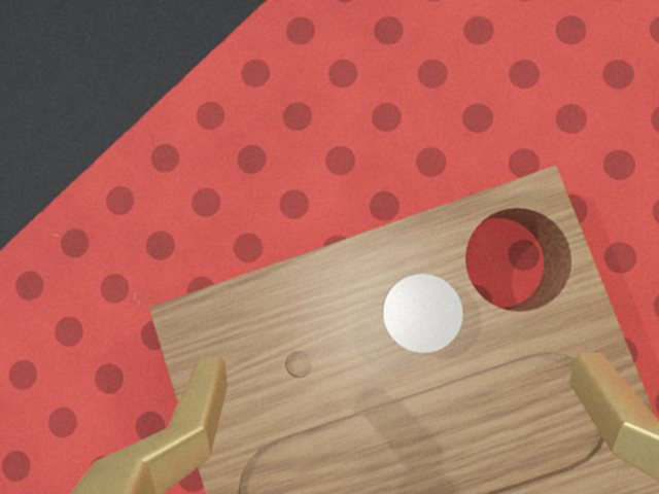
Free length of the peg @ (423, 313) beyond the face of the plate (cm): 1
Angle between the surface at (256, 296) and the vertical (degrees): 90
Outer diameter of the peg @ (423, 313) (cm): 3
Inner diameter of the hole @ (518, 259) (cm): 4
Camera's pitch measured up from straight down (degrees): 6
